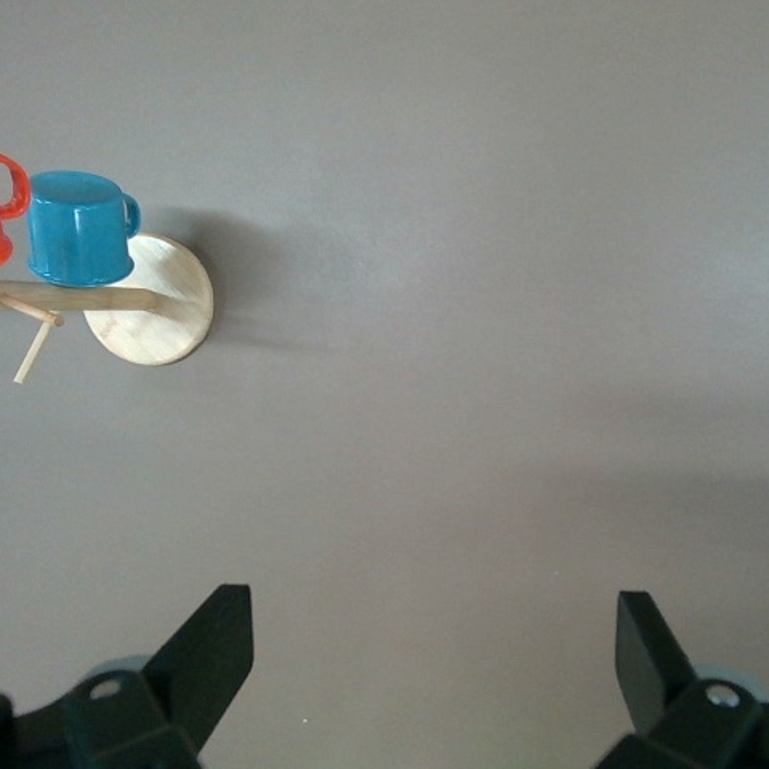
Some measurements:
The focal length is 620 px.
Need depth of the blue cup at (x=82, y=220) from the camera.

Approx. 46.7 centimeters

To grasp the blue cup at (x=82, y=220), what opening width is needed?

Approx. 8.6 centimeters

